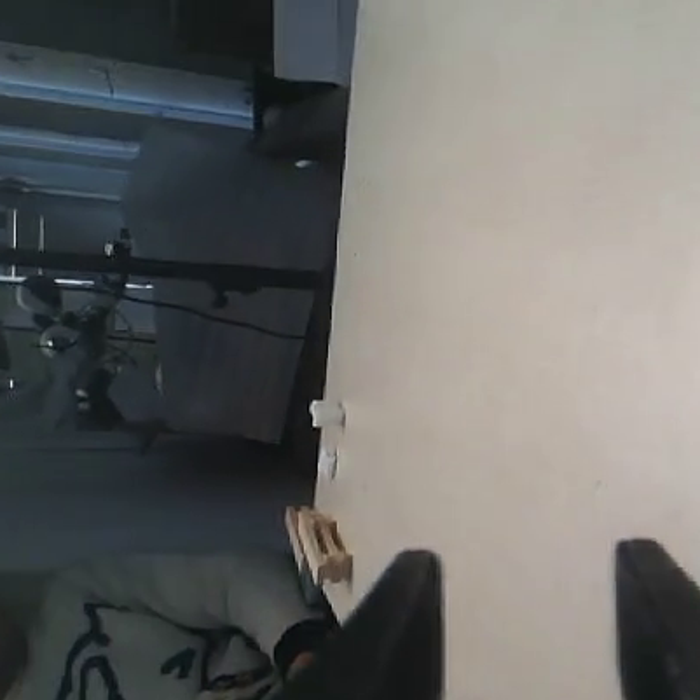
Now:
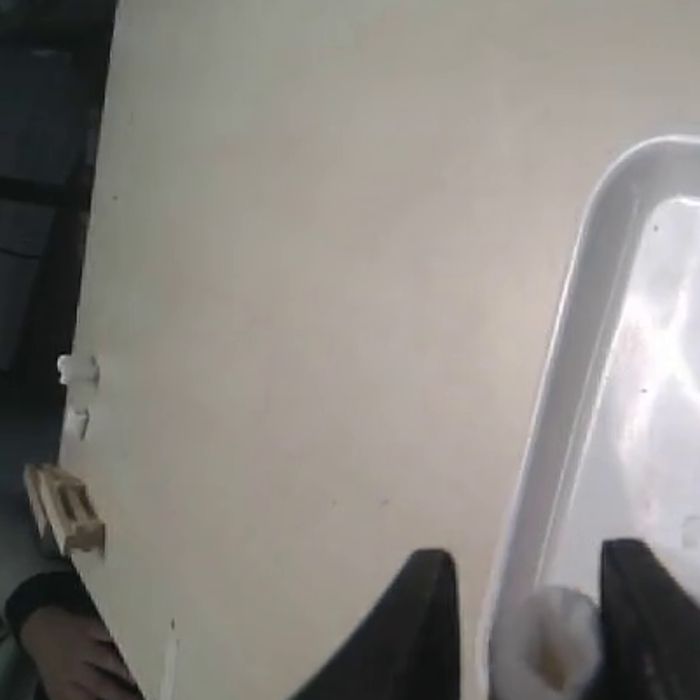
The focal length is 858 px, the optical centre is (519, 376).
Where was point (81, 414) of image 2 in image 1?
[331, 456]
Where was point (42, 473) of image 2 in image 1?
[300, 514]
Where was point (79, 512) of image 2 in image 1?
[330, 546]
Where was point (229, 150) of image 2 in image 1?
[445, 181]
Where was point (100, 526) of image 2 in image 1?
[348, 557]
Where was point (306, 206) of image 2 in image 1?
[513, 209]
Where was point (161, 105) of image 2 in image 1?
[389, 161]
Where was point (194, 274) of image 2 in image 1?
[419, 304]
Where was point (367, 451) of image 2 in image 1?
[578, 433]
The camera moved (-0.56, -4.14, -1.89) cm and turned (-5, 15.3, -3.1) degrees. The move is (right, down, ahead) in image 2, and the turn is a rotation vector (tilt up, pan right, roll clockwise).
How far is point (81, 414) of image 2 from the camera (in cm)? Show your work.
In image 1: (331, 456)
Lens distortion: small
Without the rotation = (331, 456) rotated by (5, -15.3, 3.1) degrees = (68, 367)
Disparity in y = 367 - 414 = -47 px
Pixels from centre = 367 - 376 = -9 px
Depth = (focal length × move down - pixels from centre × move ahead) / disparity = (858 × (-4.14) - (-9) × (-1.89)) / (-47) = (-3552.12 - 17.01) / (-47) = -3569.13 / (-47) = 75.9 cm
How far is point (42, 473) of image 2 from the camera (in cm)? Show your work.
In image 1: (300, 514)
Lens distortion: small
Without the rotation = (300, 514) rotated by (5, -15.3, 3.1) degrees = (29, 429)
Disparity in y = 429 - 473 = -44 px
Pixels from centre = 429 - 376 = 53 px
Depth = (focal length × move down - pixels from centre × move ahead) / disparity = (858 × (-4.14) - 53 × (-1.89)) / (-44) = (-3552.12 - (-100.17)) / (-44) = -3451.95 / (-44) = 78.5 cm
